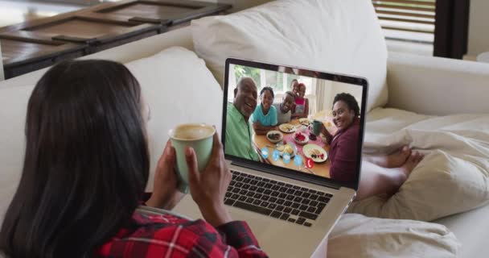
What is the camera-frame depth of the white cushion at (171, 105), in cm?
153.0
